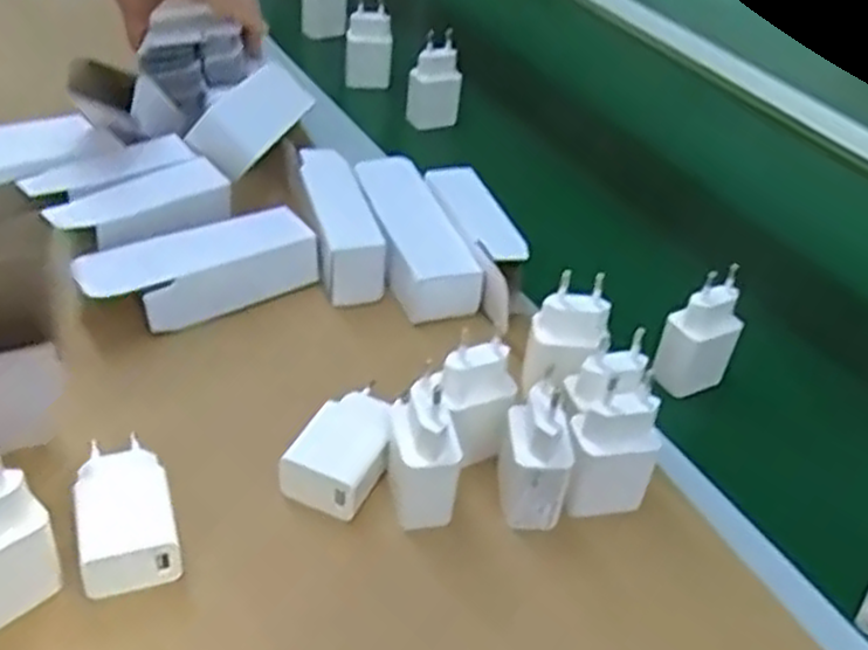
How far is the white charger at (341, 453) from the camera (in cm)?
43.5
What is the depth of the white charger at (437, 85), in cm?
76.4
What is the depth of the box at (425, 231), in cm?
57.2
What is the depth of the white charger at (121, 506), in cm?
39.5
